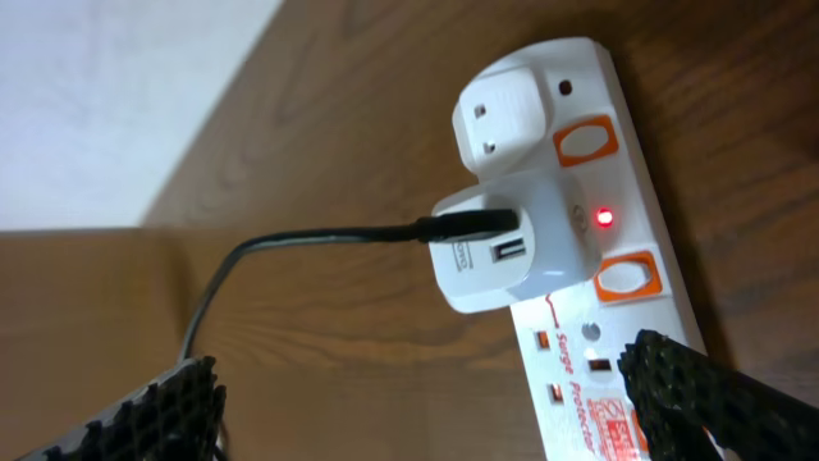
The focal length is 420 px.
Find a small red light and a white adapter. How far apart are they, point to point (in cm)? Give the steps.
Small red light: pixel (604, 213), depth ≈ 15.5 cm
White adapter: pixel (499, 270), depth ≈ 15.1 cm
Gap across the image ≈ 4.6 cm
Depth gap = 15.5 - 15.1 = 0.4 cm
Total distance = sqrt(gap across the image^2 + depth gap^2) = sqrt(4.6^2 + 0.4^2) = 4.6 cm
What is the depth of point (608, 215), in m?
0.155
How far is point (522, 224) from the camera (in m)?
0.142
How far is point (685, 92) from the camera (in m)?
0.154
